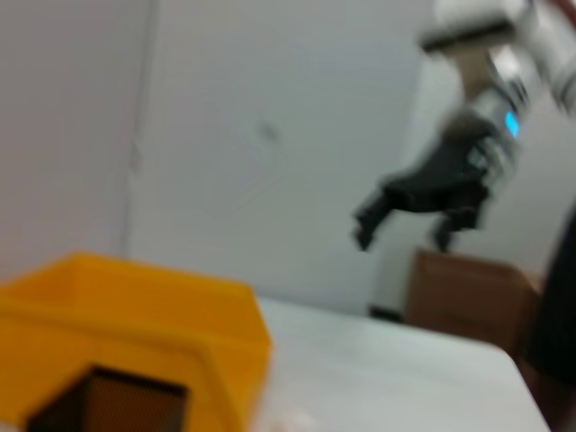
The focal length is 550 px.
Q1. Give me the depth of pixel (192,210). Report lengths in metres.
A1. 0.899

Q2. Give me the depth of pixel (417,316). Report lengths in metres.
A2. 2.603

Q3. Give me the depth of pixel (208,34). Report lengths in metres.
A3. 0.843

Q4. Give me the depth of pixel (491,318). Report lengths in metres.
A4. 2.561

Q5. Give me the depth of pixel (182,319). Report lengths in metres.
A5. 0.559

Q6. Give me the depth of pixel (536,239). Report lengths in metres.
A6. 2.759

